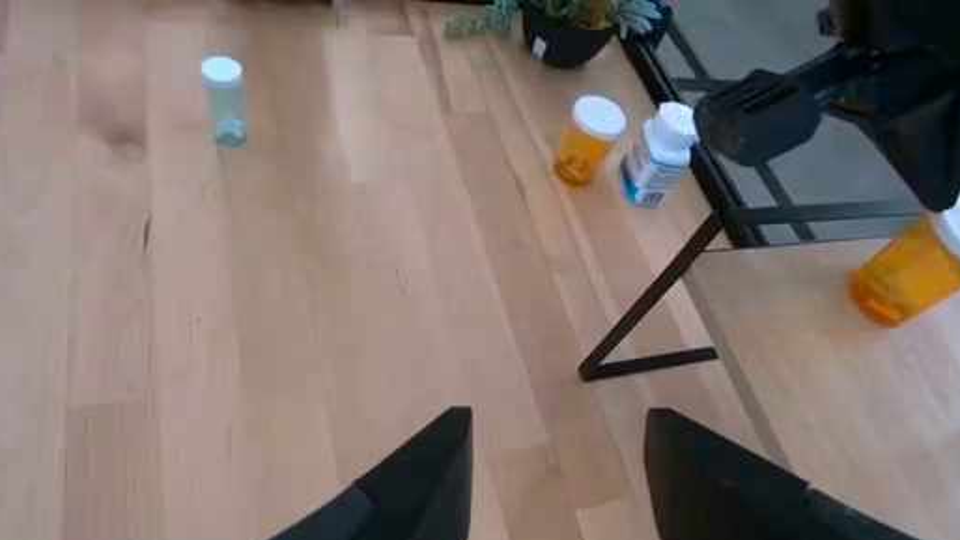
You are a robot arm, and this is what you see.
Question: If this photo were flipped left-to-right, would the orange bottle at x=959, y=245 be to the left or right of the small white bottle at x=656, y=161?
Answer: left

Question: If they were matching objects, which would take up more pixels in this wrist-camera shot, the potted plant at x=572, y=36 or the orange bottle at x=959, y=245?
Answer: the orange bottle

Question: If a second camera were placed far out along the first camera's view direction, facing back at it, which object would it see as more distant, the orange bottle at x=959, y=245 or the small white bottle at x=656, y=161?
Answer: the orange bottle

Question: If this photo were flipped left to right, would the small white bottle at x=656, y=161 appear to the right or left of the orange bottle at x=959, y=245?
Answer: right

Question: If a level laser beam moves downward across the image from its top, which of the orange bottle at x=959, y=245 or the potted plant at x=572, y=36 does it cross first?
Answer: the potted plant

